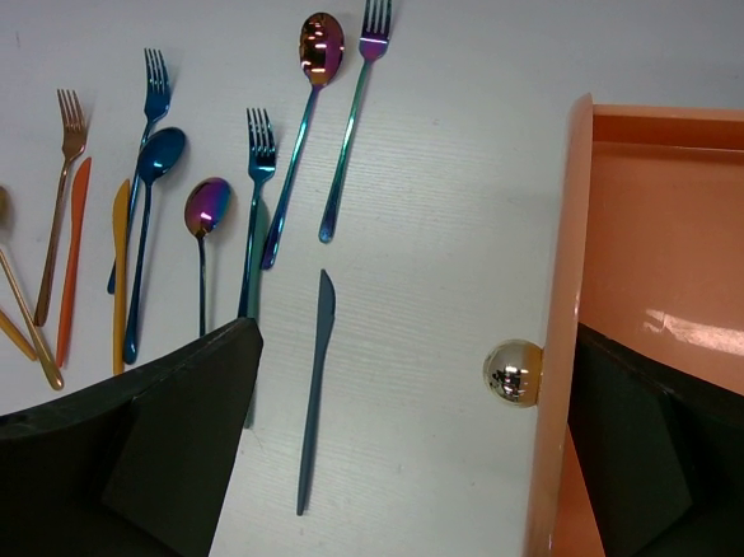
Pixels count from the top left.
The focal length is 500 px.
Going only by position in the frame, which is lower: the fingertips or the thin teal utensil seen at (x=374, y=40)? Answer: The fingertips
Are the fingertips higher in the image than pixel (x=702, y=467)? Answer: Yes
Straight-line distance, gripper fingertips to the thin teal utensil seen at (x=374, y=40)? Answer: Around 32 cm
